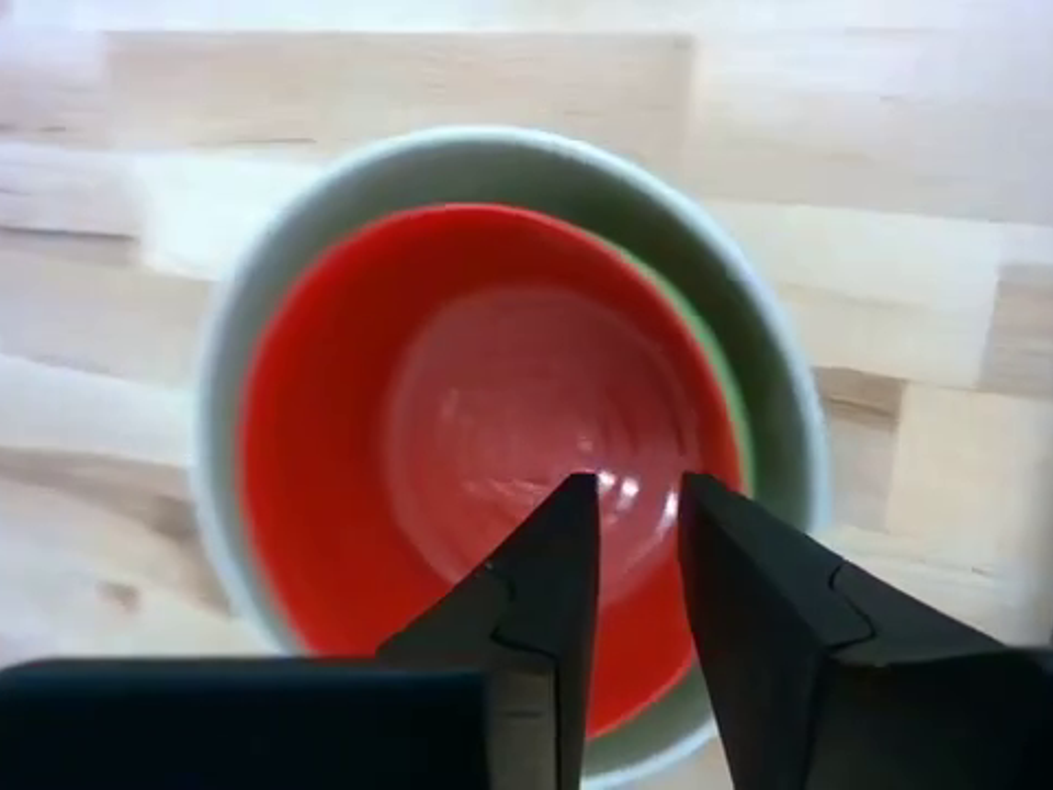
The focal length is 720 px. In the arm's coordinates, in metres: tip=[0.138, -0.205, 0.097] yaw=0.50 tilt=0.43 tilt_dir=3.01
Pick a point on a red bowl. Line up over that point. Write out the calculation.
Red bowl: pixel (481, 363)
Where the gripper would land: (747, 416)
Gap right in the picture ≈ -0.060 m
Gap up in the picture ≈ 0.017 m
Picture right, in the arm's axes = (cos(yaw), sin(yaw)) = (cos(0.50), sin(0.50)) = (0.878, 0.479)
Picture up, in the arm's axes = (-sin(yaw), cos(yaw)) = (-0.479, 0.878)
Move = gap right * picture right + gap up * picture up = -0.060 * (0.878, 0.479) + 0.017 * (-0.479, 0.878) = (-0.061, -0.014) m
New position = tip + move = (0.138, -0.205) + (-0.061, -0.014) = (0.077, -0.219) m
Length of the move = sqrt((-0.061)^2 + (-0.014)^2) = 0.063 m
Lined up before moving (within 0.02 m)? 0.063 >= 0.02, so no
